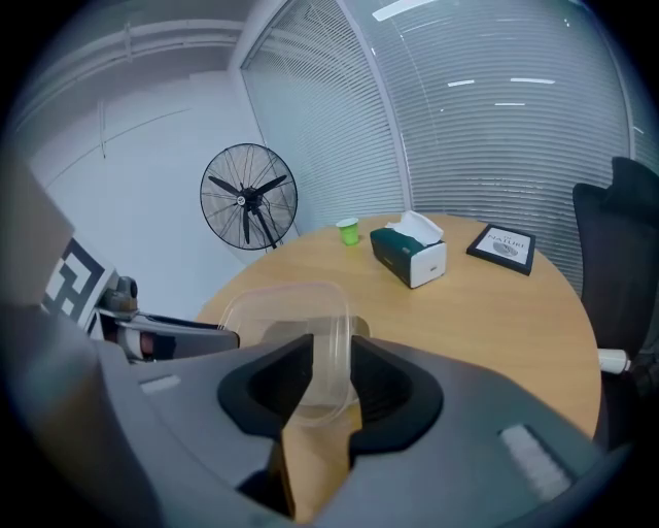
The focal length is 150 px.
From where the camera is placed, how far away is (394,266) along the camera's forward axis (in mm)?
304

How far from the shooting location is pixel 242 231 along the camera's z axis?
3.496 feet

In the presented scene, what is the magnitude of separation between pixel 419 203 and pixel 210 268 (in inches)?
63.56

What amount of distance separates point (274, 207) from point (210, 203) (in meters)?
0.485

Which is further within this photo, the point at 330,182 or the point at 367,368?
the point at 330,182

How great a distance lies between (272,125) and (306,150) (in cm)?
43.3

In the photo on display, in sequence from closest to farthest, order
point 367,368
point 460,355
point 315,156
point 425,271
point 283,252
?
point 367,368 < point 460,355 < point 425,271 < point 283,252 < point 315,156

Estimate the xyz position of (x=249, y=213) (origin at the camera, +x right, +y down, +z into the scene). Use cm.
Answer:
(-60.4, -35.1, 104.2)

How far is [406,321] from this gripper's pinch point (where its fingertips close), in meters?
0.171

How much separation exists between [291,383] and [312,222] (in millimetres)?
1260

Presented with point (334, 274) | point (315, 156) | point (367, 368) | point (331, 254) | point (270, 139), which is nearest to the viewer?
point (367, 368)

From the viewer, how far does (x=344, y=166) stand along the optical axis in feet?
2.676

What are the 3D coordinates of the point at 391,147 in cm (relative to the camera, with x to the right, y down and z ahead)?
(27.6, -52.6, 60.1)

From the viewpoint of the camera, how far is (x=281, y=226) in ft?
3.747

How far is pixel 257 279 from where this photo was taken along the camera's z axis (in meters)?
0.484

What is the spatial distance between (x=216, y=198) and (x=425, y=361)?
52.28 inches

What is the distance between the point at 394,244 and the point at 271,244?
3.684 ft

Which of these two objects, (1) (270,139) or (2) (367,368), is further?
(1) (270,139)

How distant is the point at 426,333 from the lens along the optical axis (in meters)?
0.190

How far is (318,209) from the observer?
1143mm

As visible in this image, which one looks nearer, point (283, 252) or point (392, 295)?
point (392, 295)

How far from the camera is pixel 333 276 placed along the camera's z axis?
384 millimetres

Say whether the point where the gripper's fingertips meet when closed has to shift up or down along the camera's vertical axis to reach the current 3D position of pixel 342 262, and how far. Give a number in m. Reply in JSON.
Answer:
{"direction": "up", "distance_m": 0.051}

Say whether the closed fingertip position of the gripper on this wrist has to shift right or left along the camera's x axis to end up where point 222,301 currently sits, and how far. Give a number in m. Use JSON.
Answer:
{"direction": "left", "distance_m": 0.336}

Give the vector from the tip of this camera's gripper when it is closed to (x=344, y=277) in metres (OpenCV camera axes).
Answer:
(0.037, -0.015, 0.259)

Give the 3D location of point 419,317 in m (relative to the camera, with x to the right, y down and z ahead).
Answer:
(0.137, 0.086, 0.217)

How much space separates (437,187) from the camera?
1.872 feet
